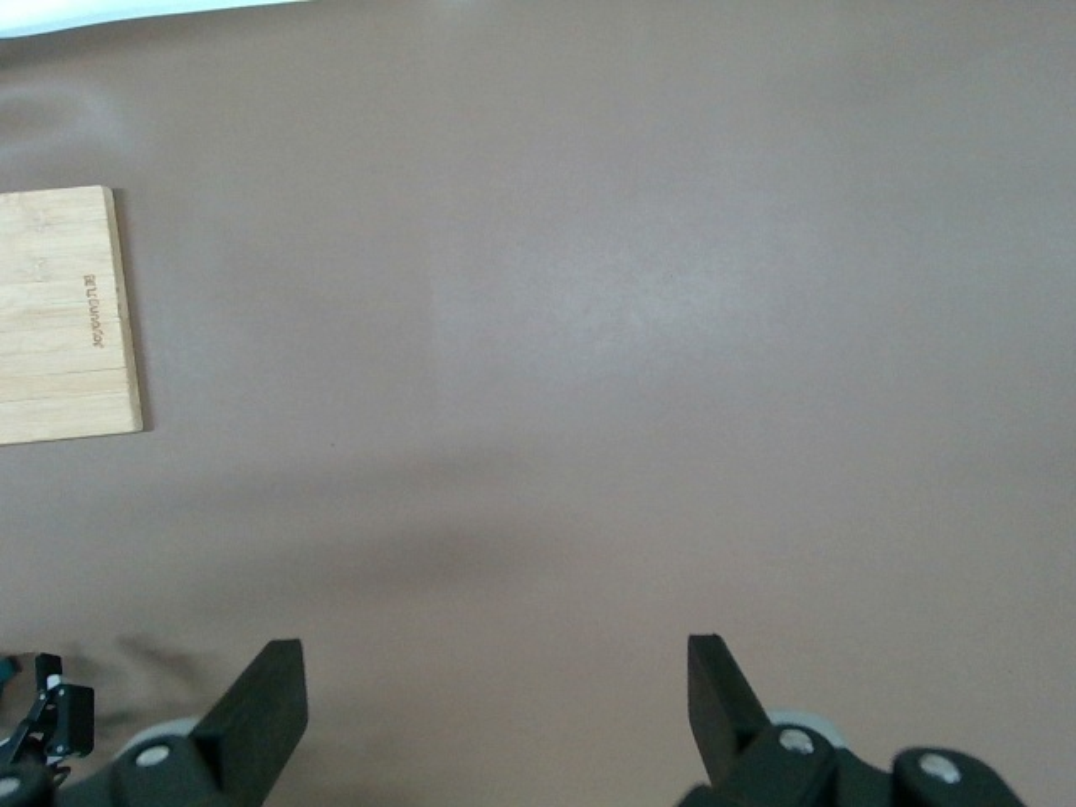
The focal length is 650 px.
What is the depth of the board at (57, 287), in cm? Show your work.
Physical span ~ 23.4 cm
Endpoints: (48, 191), (71, 437)
Span in the image = sqrt((71 - 48)**2 + (437 - 191)**2) = 247 px
Depth = focal length * physical span / span in the image = 650 * 23.4 / 247 = 61.6 cm
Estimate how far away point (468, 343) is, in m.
0.64
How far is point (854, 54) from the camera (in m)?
0.62
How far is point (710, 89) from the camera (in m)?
0.62
